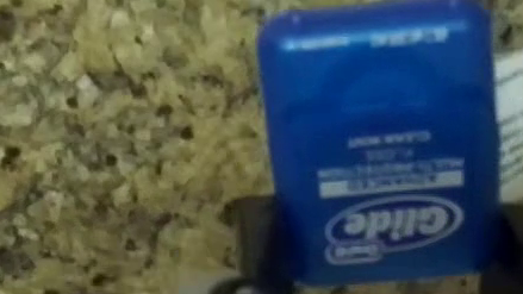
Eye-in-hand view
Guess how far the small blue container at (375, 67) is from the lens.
15.0 centimetres.

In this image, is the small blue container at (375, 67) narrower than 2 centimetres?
No.

